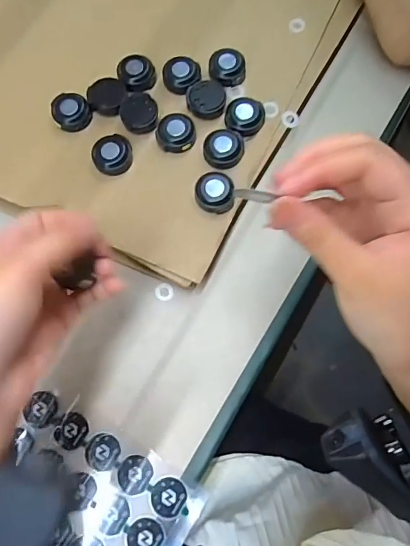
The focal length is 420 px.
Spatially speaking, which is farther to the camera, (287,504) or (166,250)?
(287,504)

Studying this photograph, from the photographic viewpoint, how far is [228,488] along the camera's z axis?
398 mm

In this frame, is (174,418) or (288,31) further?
(288,31)

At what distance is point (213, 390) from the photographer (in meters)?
0.30

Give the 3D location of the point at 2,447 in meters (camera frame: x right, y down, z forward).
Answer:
(-0.091, 0.079, 0.188)

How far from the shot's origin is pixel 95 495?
0.928 ft

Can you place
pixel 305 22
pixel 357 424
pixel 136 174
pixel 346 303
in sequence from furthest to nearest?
pixel 305 22, pixel 136 174, pixel 357 424, pixel 346 303

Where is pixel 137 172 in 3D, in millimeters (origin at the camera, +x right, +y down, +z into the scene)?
(-52, -78, 323)

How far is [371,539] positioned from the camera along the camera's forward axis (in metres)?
0.29

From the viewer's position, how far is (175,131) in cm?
32.0

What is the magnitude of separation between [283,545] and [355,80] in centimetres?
39.2

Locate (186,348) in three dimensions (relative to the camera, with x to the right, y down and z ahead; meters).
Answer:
(-0.014, 0.056, 0.305)

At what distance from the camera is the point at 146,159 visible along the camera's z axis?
12.75 inches

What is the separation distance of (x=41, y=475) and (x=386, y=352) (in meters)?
0.15

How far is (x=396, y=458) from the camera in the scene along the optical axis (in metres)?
0.21

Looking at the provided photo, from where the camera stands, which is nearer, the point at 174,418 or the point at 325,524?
the point at 174,418

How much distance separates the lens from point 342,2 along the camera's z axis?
359 millimetres

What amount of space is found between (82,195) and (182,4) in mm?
197

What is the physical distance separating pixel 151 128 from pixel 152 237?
0.09 meters

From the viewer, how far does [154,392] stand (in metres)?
0.30

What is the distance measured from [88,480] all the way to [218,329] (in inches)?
5.40

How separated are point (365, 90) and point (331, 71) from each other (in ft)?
0.11

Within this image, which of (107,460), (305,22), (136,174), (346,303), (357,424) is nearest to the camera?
(346,303)
